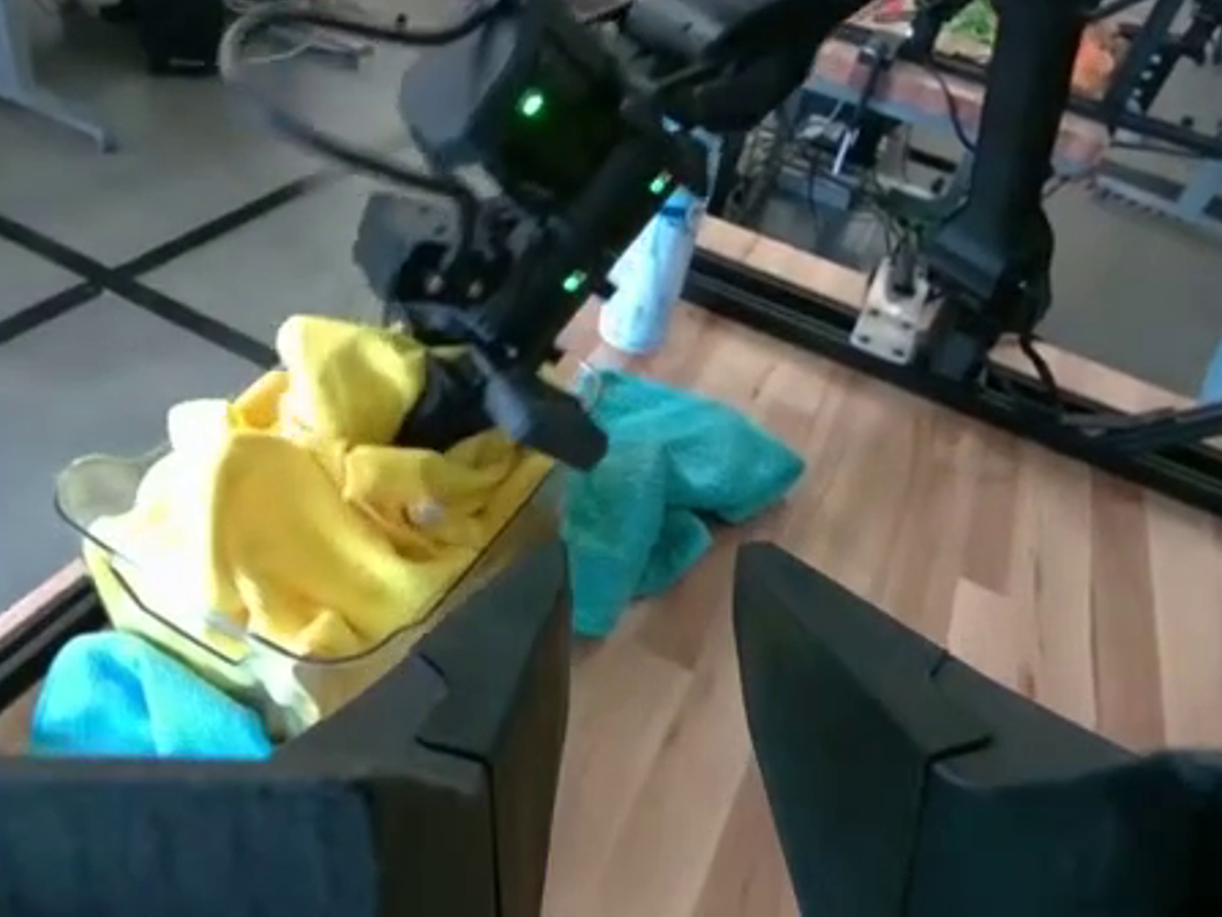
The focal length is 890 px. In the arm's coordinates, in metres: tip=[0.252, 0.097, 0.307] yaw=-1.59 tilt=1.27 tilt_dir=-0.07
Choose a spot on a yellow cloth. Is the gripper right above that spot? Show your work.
Yellow cloth: pixel (323, 525)
Going straight down, the gripper lands: below the picture
Gap right in the picture ≈ -0.093 m
Gap up in the picture ≈ 0.200 m
Picture right, in the arm's axes = (cos(yaw), sin(yaw)) = (cos(-1.59), sin(-1.59)) = (-0.019, -1.000)
Picture up, in the arm's axes = (-sin(yaw), cos(yaw)) = (1.000, -0.019)
Move = gap right * picture right + gap up * picture up = -0.093 * (-0.019, -1.000) + 0.200 * (1.000, -0.019) = (0.202, 0.089) m
Goal = tip + move = (0.252, 0.097) + (0.202, 0.089) = (0.454, 0.186) m
Distance to move = sqrt(0.202^2 + 0.089^2) = 0.221 m
Lined up (within 0.02 m)? 0.221 >= 0.02, so no
